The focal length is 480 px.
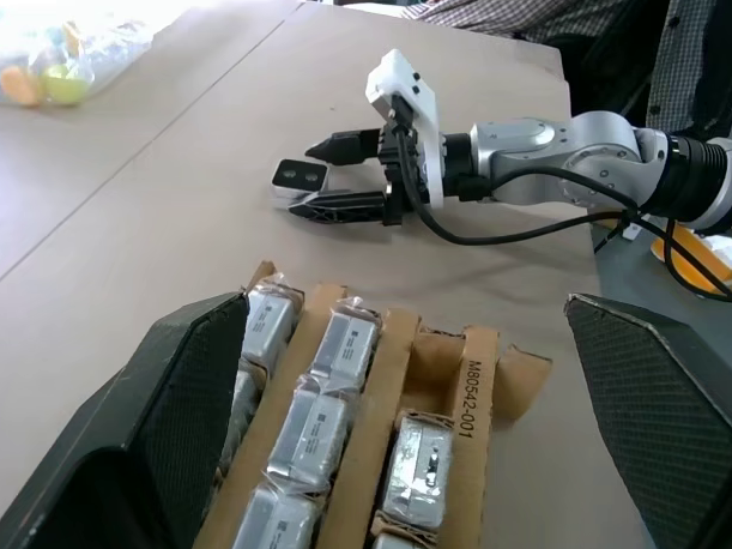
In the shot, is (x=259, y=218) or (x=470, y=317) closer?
(x=470, y=317)

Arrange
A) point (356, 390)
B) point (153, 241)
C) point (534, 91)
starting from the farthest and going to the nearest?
1. point (534, 91)
2. point (153, 241)
3. point (356, 390)

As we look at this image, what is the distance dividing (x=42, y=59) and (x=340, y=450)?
0.414m

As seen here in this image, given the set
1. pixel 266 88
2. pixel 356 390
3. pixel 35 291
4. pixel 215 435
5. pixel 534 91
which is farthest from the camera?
pixel 534 91

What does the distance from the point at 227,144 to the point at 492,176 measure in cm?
22.7

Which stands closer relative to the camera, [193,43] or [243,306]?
[243,306]

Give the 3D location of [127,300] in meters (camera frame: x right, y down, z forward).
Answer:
(-0.143, 0.016, 0.281)

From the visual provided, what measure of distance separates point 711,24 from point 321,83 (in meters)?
0.637

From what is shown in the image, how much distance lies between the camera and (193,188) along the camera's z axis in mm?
362

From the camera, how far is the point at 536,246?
0.364 metres

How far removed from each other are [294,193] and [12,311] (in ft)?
0.625

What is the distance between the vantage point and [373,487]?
0.638ft

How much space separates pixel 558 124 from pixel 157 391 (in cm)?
33.6

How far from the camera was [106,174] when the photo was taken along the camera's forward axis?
360mm

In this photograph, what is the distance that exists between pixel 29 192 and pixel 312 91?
0.907 feet

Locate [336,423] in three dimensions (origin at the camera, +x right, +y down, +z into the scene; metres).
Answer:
(-0.012, 0.063, 0.197)

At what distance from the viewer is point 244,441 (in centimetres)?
20.2

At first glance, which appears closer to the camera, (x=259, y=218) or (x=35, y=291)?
(x=35, y=291)

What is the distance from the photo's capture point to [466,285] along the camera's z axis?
327 millimetres

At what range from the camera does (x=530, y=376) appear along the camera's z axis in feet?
0.779

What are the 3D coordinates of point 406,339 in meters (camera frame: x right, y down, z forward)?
(0.021, 0.034, 0.248)

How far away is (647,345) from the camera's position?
7.4 centimetres

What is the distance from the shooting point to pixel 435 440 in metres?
0.204
